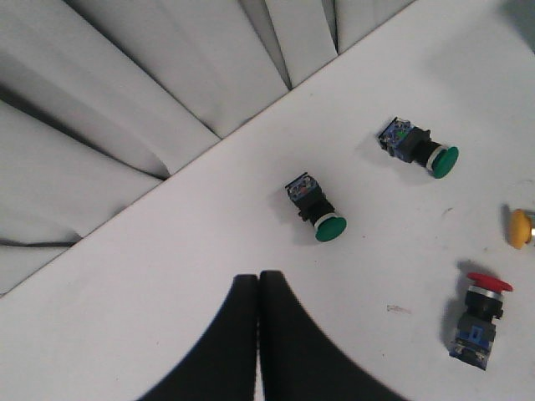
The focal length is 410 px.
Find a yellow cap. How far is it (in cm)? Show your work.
Position in the image: (520, 228)
Opposite edges: (520, 210), (520, 248)
Apparent size = 248 - 210 = 38 px
Real size ≈ 3.6 cm
Distance from the camera = focal length · real size / apparent size = 410 · 3.6 / 38 = 38.8 cm
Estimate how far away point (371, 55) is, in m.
0.55
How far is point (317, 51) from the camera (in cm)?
51.9
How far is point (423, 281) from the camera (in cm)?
42.3
